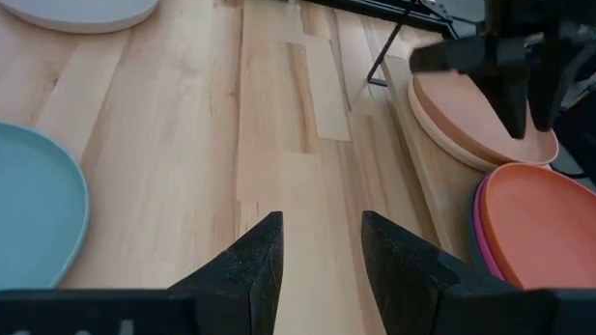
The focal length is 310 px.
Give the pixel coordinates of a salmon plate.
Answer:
[477, 124]

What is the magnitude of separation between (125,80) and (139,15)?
0.351ft

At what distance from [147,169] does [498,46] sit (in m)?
0.316

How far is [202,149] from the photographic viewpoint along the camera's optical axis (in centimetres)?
31.6

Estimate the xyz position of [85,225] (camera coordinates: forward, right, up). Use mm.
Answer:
(231, -159, -43)

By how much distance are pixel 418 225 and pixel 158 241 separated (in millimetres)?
259

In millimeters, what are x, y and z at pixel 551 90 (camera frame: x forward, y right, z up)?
(265, 217, 66)

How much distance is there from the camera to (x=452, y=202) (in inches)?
12.14

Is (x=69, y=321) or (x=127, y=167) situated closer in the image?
(x=69, y=321)

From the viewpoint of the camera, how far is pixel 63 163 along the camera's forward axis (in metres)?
0.258

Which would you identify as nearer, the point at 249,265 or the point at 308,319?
the point at 249,265

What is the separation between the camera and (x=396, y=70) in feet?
1.361

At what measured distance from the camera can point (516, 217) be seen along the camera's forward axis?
0.271 metres

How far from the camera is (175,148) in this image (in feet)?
1.009

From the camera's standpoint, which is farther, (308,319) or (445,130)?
(445,130)

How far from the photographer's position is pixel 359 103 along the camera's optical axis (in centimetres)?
42.6

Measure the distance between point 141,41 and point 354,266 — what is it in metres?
0.355

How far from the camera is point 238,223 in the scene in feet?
0.927
